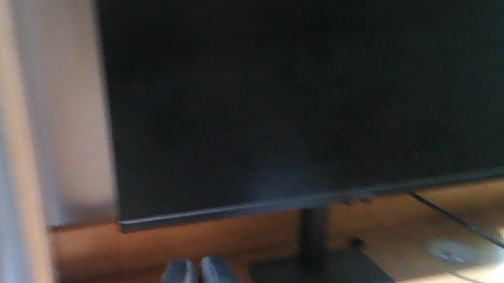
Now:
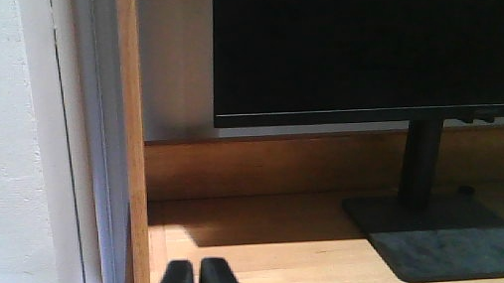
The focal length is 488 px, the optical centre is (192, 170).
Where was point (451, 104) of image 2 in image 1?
[332, 192]
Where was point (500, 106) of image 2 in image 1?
[374, 190]
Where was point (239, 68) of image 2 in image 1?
[138, 178]
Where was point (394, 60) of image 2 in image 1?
[279, 159]
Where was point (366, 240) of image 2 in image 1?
out of view
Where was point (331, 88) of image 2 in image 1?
[226, 189]
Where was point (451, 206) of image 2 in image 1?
[345, 263]
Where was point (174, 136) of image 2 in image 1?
[83, 217]
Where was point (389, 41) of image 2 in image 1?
[273, 144]
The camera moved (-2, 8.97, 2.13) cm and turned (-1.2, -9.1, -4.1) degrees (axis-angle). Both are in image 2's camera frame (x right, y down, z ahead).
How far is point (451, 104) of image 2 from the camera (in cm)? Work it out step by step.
Match in image 1: (332, 192)
Lens distortion: small
Without the rotation = (332, 192) rotated by (1.2, 9.1, 4.1) degrees = (419, 196)
Disparity in y = 196 − 104 = 92 px
Pixels from centre = 196 − 170 = 26 px
Depth = (focal length × move down − pixels from centre × move ahead) ÷ disparity = (488 × 8.97 − 26 × 2.13) ÷ 92 = (4377.36 − 55.38) ÷ 92 = 4321.98 ÷ 92 = 47.0 cm
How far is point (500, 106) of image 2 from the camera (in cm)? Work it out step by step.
Match in image 1: (374, 190)
Lens distortion: small
Without the rotation = (374, 190) rotated by (1.2, 9.1, 4.1) degrees = (467, 198)
Disparity in y = 198 − 106 = 92 px
Pixels from centre = 198 − 170 = 28 px
Depth = (focal length × move down − pixels from centre × move ahead) ÷ disparity = (488 × 8.97 − 28 × 2.13) ÷ 92 = (4377.36 − 59.64) ÷ 92 = 4317.72 ÷ 92 = 46.9 cm
